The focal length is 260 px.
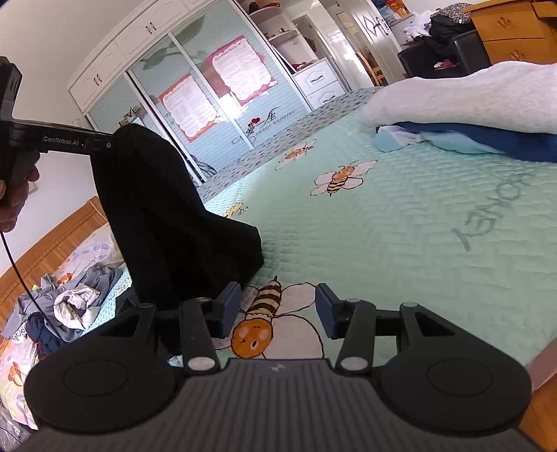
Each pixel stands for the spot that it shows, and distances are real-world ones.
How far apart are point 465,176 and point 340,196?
8.12 inches

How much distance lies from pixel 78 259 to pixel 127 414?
5.161ft

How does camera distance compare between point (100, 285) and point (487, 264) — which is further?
point (100, 285)

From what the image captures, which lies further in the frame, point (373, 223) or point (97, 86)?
point (97, 86)

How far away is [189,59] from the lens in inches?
83.59

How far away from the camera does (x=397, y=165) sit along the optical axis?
1.262ft

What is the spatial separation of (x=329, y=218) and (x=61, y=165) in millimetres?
2599

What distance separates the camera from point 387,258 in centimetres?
24.6

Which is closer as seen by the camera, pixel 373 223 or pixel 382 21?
pixel 373 223

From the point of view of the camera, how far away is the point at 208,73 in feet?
7.233

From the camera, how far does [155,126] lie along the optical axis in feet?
7.953

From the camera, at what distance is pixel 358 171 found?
44.9 centimetres

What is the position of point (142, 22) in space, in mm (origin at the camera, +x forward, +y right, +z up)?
(1828, -1448, 2170)

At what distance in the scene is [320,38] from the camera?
292.6 centimetres

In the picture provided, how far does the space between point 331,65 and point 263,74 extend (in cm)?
71.7

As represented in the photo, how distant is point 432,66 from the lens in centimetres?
130.3

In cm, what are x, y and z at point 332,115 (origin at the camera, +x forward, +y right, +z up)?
(111.2, 24.9, 51.5)

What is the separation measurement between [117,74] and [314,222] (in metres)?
3.000

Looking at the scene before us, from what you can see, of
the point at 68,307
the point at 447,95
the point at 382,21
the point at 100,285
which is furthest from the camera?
the point at 382,21

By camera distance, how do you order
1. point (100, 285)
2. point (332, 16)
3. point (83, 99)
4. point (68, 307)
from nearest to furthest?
point (68, 307) → point (100, 285) → point (83, 99) → point (332, 16)

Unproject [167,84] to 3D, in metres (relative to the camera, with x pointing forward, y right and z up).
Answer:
(2.243, -1.162, 1.480)

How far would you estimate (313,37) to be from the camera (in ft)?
9.676

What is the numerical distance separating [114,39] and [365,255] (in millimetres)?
3266
